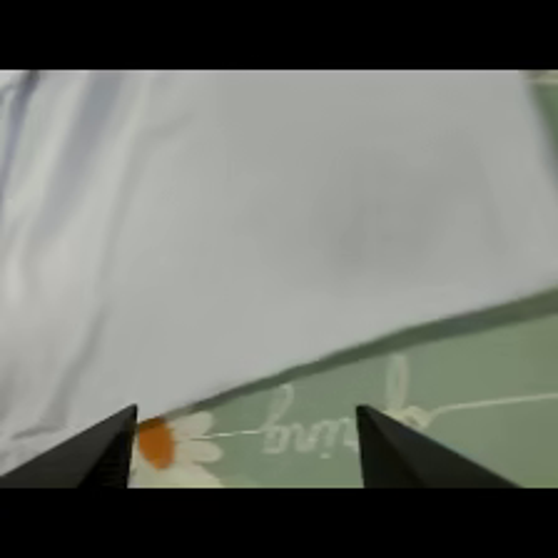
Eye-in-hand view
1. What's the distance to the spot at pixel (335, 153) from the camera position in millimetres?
258 mm.
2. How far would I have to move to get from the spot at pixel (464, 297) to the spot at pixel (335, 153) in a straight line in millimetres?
86 mm.
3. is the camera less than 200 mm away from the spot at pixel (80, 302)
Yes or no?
No.
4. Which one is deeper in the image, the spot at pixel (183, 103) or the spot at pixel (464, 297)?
The spot at pixel (183, 103).
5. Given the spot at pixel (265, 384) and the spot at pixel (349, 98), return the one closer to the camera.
The spot at pixel (349, 98).
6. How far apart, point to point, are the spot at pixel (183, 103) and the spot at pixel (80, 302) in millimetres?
179 mm.
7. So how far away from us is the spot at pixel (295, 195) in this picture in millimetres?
278 mm.
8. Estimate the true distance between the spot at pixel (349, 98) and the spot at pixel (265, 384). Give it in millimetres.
156 mm.
